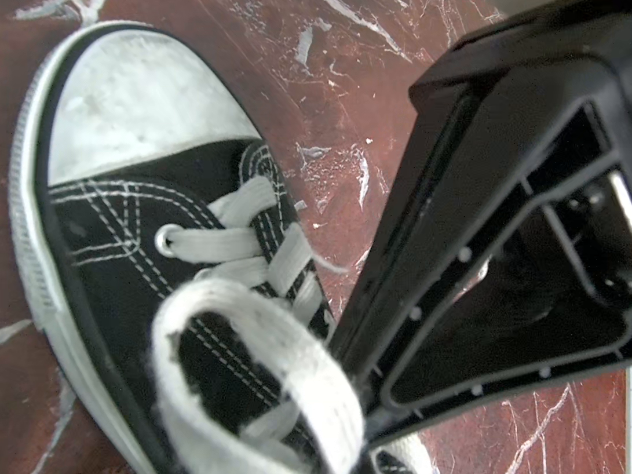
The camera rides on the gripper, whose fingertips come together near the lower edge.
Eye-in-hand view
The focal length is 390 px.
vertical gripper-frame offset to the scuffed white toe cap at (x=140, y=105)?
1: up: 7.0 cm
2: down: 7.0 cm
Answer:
1: up: 7.0 cm
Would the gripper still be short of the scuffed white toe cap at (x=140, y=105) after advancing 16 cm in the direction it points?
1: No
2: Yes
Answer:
1: No
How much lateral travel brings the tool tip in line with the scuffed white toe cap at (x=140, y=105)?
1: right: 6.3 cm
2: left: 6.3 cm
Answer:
2: left: 6.3 cm
